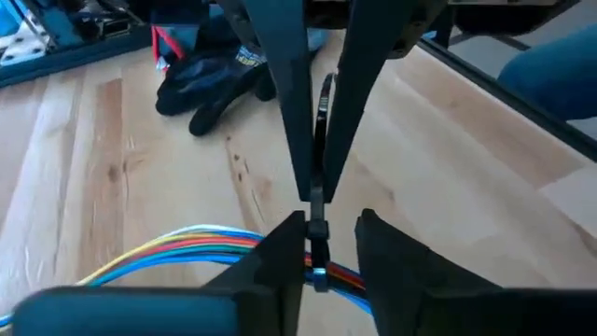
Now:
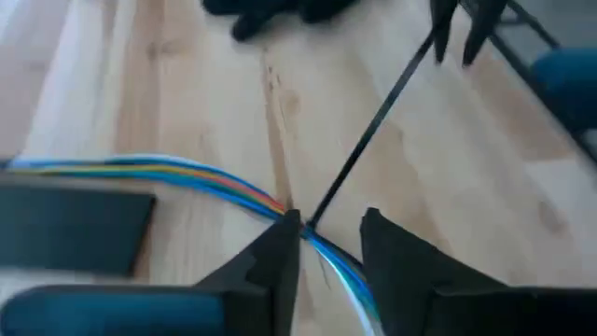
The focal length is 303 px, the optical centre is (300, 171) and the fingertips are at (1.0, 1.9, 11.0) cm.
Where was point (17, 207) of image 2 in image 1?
out of view
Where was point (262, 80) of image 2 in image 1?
[229, 170]
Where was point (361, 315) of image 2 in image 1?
out of view
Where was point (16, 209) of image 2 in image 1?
out of view
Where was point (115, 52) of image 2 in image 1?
[74, 180]
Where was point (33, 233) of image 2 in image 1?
out of view
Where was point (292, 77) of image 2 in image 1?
[260, 161]
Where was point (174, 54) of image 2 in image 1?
[136, 167]
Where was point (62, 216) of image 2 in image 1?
out of view
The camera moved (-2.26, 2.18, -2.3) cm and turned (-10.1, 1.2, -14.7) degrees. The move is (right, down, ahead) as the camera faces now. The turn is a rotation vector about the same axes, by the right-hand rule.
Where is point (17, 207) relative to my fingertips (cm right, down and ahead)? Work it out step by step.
Match in image 1: out of view, so can't triangulate
Estimated depth ≈ 17.9 cm
Right of the camera ≈ -17.0 cm
Down from the camera ≈ 2.2 cm
From the fingertips = (right, down, depth) − fingertips = (-17.0, 2.2, 17.9) − (1.0, 1.9, 11.0) = (-18.0, 0.3, 6.9) cm
Would the fingertips close on that exact spot? no
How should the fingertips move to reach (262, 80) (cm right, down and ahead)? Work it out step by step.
Match in image 1: (229, 170)
Lens distortion: small
With the camera's turn undone = (229, 170) rotated by (10.1, -1.2, 14.7) degrees = (230, 97)
Shift in x = 230 − 262 = -32 px
Pixels from centre = 230 − 300 = -70 px
Depth = (focal length × move right − pixels from centre × move ahead) ÷ shift = (303 × (-2.26) − (-70) × (-2.3)) ÷ (-32) = (-684.78 − 161) ÷ (-32) = -845.78 ÷ (-32) = 26.4 cm
Right of the camera = (x − centre x) × depth ÷ focal length = (262 − 300) × 26.4 ÷ 303 = -3.3 cm
Down from the camera = (y − centre y) × depth ÷ focal length = (80 − 171) × 26.4 ÷ 303 = -7.9 cm
From the fingertips = (right, down, depth) − fingertips = (-3.3, -7.9, 26.4) − (1.0, 1.9, 11.0) = (-4.3, -9.8, 15.4) cm
Would the fingertips close on that exact spot? no
